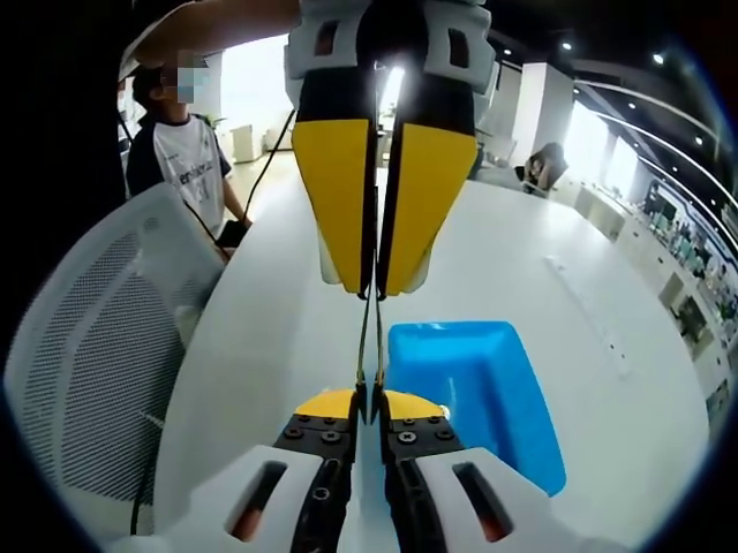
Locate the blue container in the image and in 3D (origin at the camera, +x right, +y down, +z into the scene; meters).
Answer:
[473, 391], at (0.095, 0.104, 0.200)

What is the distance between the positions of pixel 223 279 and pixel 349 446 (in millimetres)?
302

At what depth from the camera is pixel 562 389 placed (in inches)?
7.72

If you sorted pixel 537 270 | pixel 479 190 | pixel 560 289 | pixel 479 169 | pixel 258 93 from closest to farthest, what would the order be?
pixel 560 289
pixel 537 270
pixel 479 190
pixel 479 169
pixel 258 93

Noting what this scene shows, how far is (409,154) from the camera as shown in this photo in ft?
0.175

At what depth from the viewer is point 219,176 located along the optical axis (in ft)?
2.226

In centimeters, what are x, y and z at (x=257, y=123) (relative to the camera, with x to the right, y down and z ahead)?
(-186.8, -256.3, 303.0)

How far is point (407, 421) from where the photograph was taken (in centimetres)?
7.8

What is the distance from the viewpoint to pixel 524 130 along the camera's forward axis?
2.626m

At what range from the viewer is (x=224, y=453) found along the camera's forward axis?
0.134 meters

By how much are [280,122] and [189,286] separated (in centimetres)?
411.7

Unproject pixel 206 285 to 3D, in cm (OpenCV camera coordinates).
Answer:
(-22.8, 0.5, 28.0)

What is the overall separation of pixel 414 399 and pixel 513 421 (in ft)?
0.491

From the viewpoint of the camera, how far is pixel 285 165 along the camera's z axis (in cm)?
298.1

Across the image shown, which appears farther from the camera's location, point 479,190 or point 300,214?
point 479,190

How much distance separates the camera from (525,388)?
163 millimetres

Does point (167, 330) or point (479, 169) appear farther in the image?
point (479, 169)

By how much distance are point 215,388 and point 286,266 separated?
7.41 inches

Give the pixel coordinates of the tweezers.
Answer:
(377, 334)
